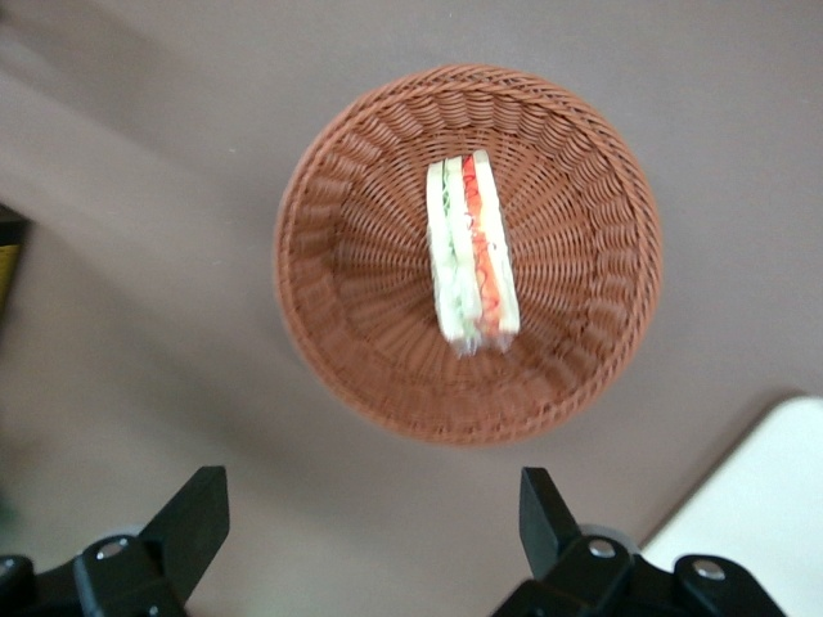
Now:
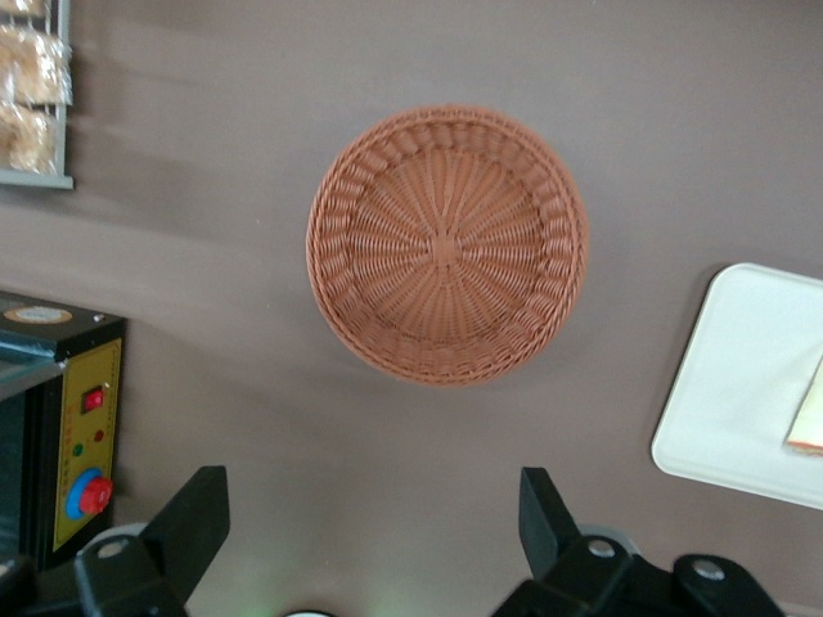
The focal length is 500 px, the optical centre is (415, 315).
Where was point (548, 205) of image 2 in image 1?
[614, 253]
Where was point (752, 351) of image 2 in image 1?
[789, 501]
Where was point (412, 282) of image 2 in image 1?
[406, 292]
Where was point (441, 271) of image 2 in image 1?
hidden
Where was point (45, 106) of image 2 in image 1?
out of view
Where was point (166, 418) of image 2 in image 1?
[55, 358]
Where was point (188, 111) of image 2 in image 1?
out of view
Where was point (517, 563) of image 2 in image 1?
out of view
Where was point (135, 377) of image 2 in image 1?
[26, 297]
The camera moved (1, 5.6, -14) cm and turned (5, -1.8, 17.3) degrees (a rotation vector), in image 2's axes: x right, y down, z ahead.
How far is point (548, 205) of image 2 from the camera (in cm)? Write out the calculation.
Match in image 1: (614, 253)
Lens distortion: small
With the camera's turn undone = (614, 253) rotated by (-5, 1.8, -17.3) degrees = (609, 237)
Parallax in x = 609 − 548 = 61 px
Pixels from centre = 609 − 415 = 194 px
Depth = (focal length × move right − pixels from centre × move ahead) ÷ parallax = (500 × 1 − 194 × (-14)) ÷ 61 = (500 − (-2716)) ÷ 61 = 3216 ÷ 61 = 52.7 cm
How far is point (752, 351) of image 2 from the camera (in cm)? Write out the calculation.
Match in image 1: (789, 501)
Lens distortion: small
With the camera's turn undone = (789, 501) rotated by (-5, 1.8, -17.3) degrees = (872, 427)
Parallax in x = 872 − 752 = 120 px
Pixels from centre = 872 − 415 = 457 px
Depth = (focal length × move right − pixels from centre × move ahead) ÷ parallax = (500 × 1 − 457 × (-14)) ÷ 120 = (500 − (-6398)) ÷ 120 = 6898 ÷ 120 = 57.5 cm
